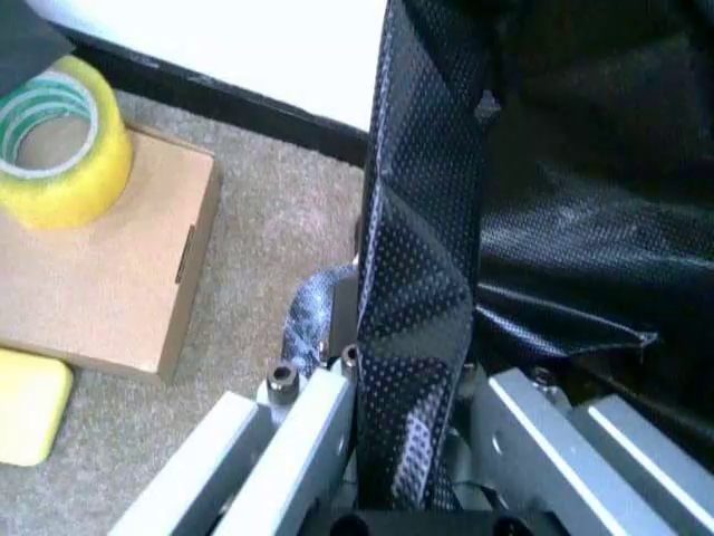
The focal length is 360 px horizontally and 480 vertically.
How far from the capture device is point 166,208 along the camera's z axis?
0.370 m

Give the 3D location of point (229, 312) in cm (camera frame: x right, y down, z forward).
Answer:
(-14.2, 3.6, 41.0)

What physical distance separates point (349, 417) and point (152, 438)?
0.347 metres

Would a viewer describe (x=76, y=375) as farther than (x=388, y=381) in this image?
Yes

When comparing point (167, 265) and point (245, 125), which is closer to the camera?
point (167, 265)

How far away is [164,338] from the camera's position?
0.333m

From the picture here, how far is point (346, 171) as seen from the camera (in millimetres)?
502

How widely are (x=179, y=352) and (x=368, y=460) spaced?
0.345 m

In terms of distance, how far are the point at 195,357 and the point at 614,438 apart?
38.8 cm

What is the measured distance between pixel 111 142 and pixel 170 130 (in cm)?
12.7

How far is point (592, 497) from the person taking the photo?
0.199ft

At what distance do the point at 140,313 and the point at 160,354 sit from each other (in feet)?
0.117

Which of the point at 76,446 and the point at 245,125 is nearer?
the point at 76,446

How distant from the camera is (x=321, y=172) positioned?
0.492 metres

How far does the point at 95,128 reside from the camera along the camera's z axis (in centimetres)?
33.2

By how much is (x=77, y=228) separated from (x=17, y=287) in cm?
5.9

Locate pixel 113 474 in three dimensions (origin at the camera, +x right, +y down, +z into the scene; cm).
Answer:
(-22.9, 14.5, 34.0)

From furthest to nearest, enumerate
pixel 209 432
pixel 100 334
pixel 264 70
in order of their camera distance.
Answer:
pixel 264 70 > pixel 100 334 > pixel 209 432

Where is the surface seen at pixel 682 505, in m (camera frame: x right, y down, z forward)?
(0.057, 0.031, 0.062)

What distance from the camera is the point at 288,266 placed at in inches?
17.45

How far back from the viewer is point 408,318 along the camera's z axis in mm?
91

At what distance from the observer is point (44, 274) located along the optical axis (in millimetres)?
324

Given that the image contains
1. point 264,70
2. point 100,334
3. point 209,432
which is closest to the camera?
point 209,432
